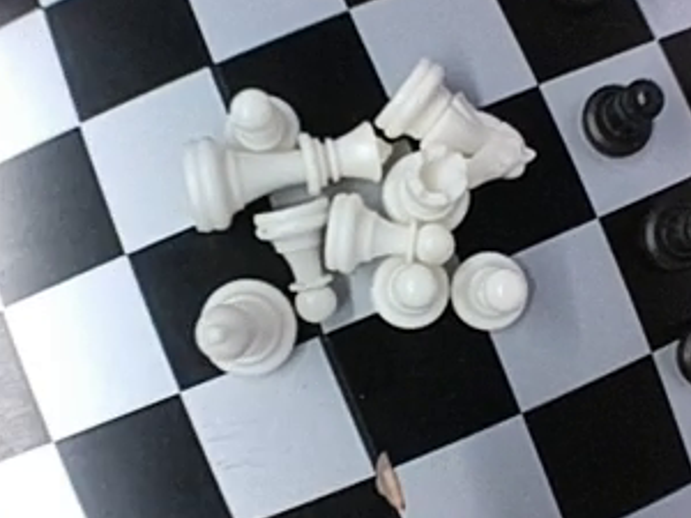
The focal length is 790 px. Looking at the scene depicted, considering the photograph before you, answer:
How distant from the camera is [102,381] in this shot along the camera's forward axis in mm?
163

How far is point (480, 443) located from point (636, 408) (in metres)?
0.035

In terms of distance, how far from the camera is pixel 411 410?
6.38 inches

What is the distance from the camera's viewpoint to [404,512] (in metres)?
0.161

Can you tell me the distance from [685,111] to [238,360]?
11.2 cm

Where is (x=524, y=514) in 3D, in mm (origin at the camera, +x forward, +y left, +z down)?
(160, -38, 55)

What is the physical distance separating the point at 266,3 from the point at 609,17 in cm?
7.8

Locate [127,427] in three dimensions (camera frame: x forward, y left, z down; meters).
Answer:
(0.163, 0.047, 0.036)

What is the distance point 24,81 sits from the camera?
0.169m

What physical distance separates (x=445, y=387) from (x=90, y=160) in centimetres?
9.1

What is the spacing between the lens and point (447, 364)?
0.163 metres

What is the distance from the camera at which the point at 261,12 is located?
16.9 centimetres

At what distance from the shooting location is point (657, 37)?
167 millimetres

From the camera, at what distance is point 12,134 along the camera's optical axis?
16.8 centimetres

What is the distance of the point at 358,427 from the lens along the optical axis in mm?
162

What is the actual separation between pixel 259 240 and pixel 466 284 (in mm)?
44

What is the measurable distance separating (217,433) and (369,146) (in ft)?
0.221

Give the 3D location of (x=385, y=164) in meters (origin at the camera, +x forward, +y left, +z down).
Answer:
(0.160, -0.008, -0.019)
